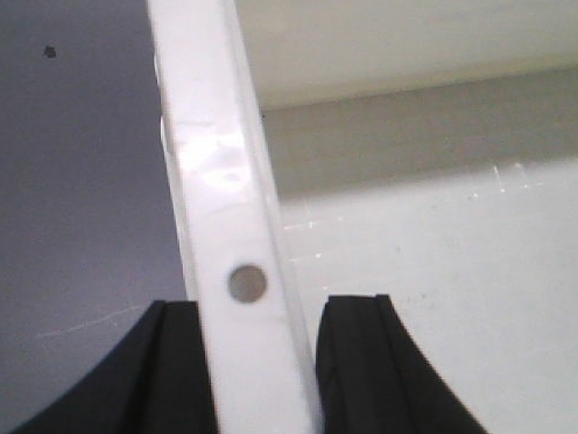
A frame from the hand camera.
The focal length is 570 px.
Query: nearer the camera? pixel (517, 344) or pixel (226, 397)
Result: pixel (226, 397)
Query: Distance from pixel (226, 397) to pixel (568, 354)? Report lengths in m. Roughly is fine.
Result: about 0.28 m
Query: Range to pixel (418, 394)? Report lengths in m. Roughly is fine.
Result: about 0.08 m
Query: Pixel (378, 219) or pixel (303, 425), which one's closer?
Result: pixel (303, 425)
